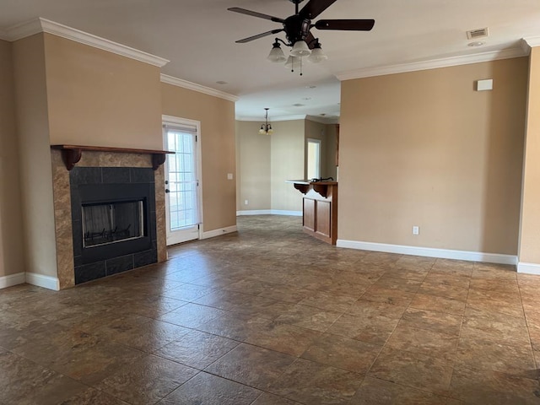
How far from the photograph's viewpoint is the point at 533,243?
422cm

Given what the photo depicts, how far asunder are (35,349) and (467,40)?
5.14m

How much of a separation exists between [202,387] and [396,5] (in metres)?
3.44

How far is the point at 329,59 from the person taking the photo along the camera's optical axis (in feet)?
15.6

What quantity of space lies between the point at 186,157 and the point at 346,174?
2746 millimetres

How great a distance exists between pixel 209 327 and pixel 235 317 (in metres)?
0.27

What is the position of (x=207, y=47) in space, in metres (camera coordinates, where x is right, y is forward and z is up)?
(-0.76, 4.29, 1.88)

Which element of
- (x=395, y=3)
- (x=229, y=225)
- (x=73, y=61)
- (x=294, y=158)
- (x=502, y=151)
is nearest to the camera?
(x=395, y=3)

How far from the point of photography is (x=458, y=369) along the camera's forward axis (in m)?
2.21

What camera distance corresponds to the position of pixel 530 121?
4.14 m

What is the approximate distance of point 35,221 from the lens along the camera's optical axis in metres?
3.87

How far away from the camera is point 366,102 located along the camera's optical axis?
5.40m

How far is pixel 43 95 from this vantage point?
3.62 meters

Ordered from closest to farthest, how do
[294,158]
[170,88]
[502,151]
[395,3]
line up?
[395,3], [502,151], [170,88], [294,158]

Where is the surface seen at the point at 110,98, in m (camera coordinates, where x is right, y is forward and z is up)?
(-1.90, 4.21, 1.24)

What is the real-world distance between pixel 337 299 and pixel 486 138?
10.2 ft

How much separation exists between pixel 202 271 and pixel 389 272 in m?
2.33

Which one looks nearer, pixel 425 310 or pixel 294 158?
pixel 425 310

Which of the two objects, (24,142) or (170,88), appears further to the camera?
(170,88)

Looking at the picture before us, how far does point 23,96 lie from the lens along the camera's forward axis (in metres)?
3.79

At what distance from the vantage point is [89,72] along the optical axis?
13.0ft

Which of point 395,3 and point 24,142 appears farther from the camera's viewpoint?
point 24,142

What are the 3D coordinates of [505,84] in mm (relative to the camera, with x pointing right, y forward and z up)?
(3026, 4527, 1511)
